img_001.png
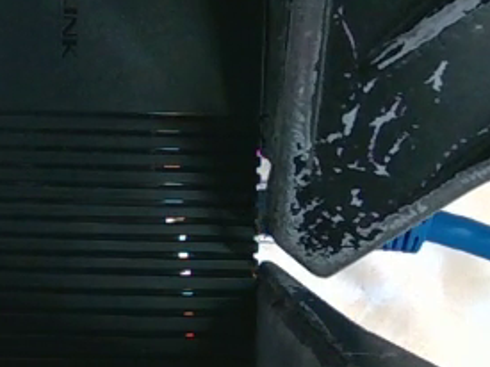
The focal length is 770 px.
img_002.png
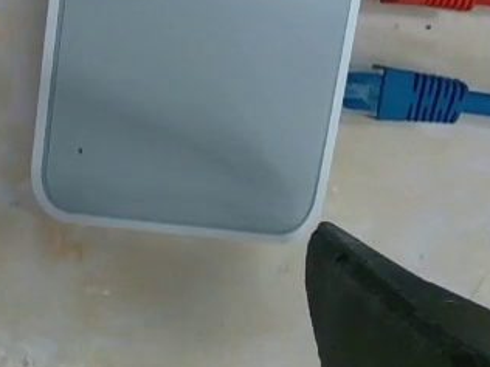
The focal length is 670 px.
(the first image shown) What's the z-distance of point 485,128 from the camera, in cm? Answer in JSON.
{"answer_cm": 11.2}

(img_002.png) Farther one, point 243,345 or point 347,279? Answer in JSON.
{"answer": "point 243,345"}

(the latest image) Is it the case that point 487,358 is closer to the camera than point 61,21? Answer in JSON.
{"answer": true}

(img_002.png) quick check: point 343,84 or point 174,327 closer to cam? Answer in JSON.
{"answer": "point 343,84"}

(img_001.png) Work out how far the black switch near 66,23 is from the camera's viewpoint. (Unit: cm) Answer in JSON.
{"answer_cm": 12.7}

